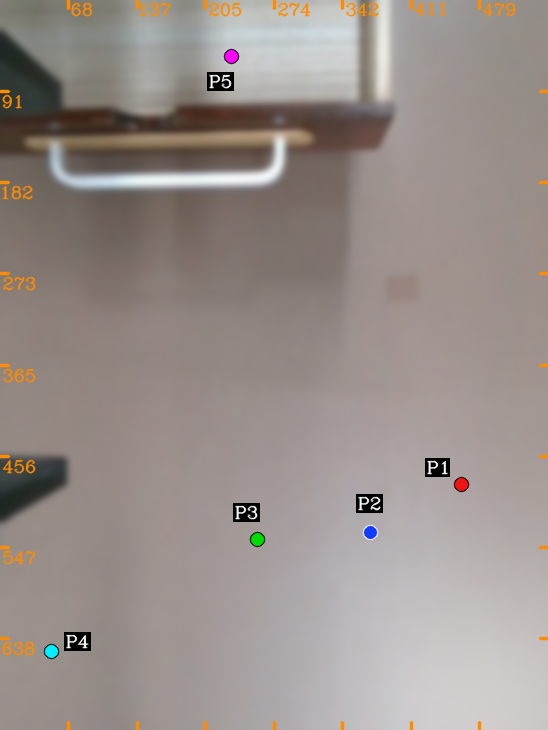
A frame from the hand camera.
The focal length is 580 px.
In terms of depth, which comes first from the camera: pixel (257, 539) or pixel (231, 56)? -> Pixel (231, 56).
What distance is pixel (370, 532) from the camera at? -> 56.6cm.
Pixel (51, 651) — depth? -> 59.5cm.
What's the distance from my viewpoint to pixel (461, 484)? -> 55.8cm.
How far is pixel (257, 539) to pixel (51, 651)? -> 23.7cm.
